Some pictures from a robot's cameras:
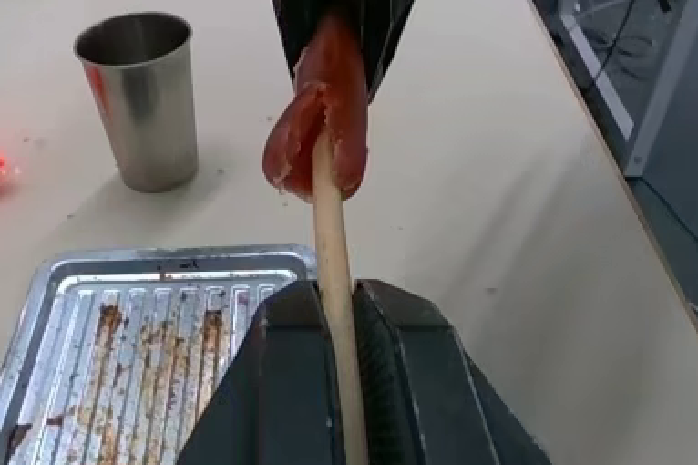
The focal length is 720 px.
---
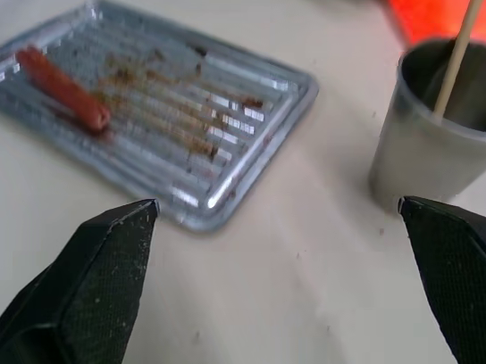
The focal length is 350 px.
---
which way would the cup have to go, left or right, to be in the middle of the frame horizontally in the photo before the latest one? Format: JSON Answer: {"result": "right"}
